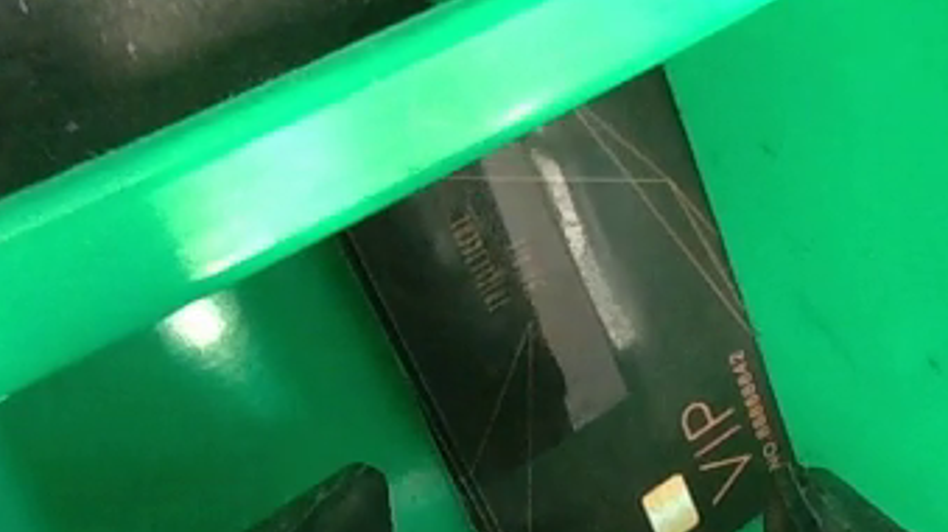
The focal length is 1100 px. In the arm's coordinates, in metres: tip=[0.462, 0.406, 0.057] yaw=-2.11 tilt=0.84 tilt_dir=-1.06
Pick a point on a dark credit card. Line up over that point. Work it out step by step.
Dark credit card: pixel (555, 292)
Going straight down, the gripper lands at: (501, 445)
Gap right in the image ≈ 0.009 m
Gap up in the image ≈ 0.023 m
Image right, in the arm's axes = (cos(yaw), sin(yaw)) = (cos(-2.11), sin(-2.11)) = (-0.513, -0.858)
Image up, in the arm's axes = (-sin(yaw), cos(yaw)) = (0.858, -0.513)
Move = gap right * image right + gap up * image up = 0.009 * (-0.513, -0.858) + 0.023 * (0.858, -0.513) = (0.015, -0.020) m
New position = tip + move = (0.462, 0.406) + (0.015, -0.020) = (0.477, 0.386) m
Distance to move = sqrt(0.015^2 + (-0.020)^2) = 0.025 m
Already lined up (within 0.02 m)? 0.025 >= 0.02, so no
